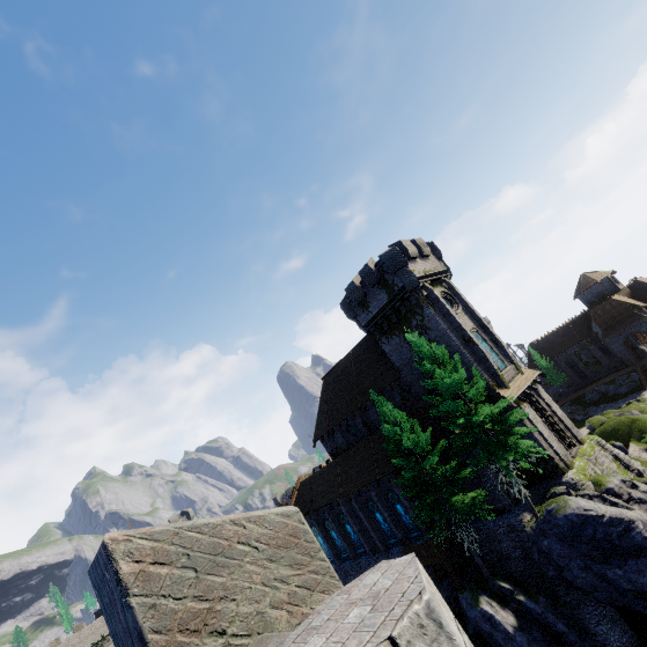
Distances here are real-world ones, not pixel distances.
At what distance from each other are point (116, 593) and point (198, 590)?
1.56 ft

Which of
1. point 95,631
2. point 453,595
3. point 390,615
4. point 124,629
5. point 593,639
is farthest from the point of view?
point 95,631

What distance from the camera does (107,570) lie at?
217 cm

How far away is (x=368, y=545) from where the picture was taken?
34822 mm

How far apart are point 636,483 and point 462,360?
1240cm

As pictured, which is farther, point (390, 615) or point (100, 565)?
point (100, 565)

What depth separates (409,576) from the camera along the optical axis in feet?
4.10

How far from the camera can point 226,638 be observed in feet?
6.96

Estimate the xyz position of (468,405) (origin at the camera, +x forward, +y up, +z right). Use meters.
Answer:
(22.99, -5.13, 8.88)

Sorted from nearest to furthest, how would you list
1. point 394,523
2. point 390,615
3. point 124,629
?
point 390,615 < point 124,629 < point 394,523

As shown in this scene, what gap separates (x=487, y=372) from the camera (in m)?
27.9

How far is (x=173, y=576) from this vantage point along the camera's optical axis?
2167mm

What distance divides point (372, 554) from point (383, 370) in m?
17.5

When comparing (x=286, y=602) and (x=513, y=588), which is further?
(x=513, y=588)

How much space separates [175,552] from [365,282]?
29.9 metres

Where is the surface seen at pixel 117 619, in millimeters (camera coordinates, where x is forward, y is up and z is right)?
(2336, -1948, -1353)

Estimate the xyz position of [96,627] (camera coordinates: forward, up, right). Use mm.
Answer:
(51660, -44353, -33007)

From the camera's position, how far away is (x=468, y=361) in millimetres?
27859

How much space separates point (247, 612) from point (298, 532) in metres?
0.59

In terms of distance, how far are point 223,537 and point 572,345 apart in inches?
2743

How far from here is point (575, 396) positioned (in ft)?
184

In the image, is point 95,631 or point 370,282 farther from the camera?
point 95,631

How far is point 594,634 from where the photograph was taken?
20.8 meters
